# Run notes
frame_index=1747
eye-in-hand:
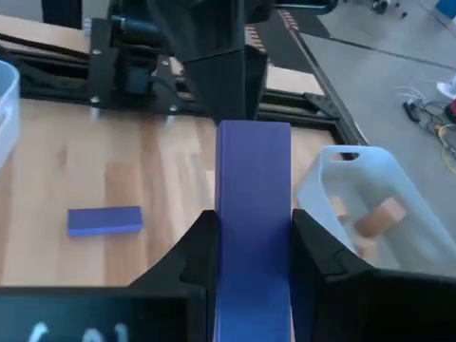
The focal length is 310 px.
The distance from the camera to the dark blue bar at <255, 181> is 9.9 cm.
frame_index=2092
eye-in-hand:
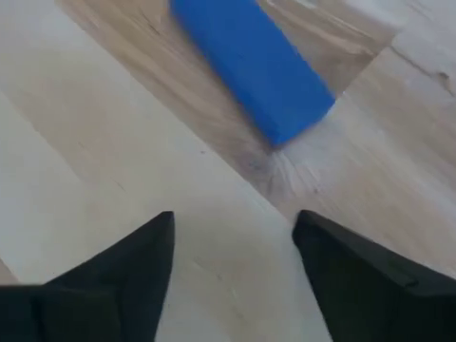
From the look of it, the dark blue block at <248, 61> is 10.1 cm from the camera.
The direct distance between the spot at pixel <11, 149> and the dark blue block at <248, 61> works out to 8.2 cm.
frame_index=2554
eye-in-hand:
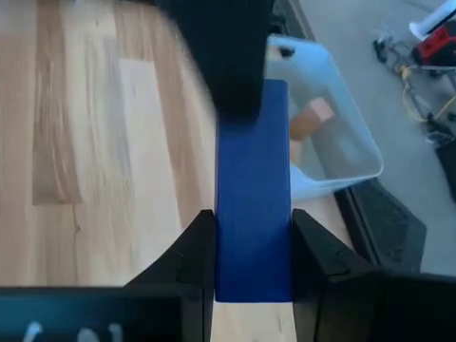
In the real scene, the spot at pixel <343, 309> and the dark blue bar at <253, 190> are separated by 5.0 cm, point to point.
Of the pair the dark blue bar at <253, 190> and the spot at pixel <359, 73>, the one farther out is the spot at pixel <359, 73>.
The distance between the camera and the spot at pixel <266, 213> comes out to 9.9 cm.
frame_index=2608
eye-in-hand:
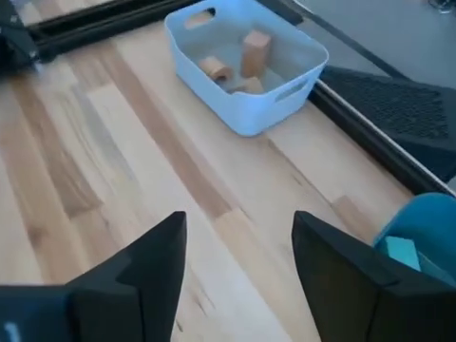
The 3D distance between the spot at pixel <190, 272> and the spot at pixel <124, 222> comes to 9.4 cm.
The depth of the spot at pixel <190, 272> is 31.3 cm.
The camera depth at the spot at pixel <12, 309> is 3.4 cm.
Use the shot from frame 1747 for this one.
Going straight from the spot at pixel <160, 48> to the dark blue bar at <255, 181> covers 33.4 cm.
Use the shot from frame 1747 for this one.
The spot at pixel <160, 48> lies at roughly 38.0 cm from the camera.
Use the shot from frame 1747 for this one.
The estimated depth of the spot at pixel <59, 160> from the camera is 35.3 cm.
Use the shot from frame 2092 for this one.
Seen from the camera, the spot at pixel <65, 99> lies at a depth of 9.9 cm.
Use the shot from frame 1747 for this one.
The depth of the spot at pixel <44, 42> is 44.8 cm.
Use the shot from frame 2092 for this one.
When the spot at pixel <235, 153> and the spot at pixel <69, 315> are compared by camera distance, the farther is the spot at pixel <235, 153>.
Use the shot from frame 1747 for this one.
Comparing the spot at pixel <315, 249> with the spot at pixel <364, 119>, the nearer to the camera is the spot at pixel <315, 249>.
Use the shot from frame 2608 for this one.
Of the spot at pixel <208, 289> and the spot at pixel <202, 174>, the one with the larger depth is the spot at pixel <202, 174>.
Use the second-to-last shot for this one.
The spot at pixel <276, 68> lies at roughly 43.8 cm from the camera.
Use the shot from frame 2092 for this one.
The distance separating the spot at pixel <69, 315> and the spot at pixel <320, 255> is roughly 7.1 cm.
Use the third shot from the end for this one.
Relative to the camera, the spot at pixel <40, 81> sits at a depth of 10.0 cm.
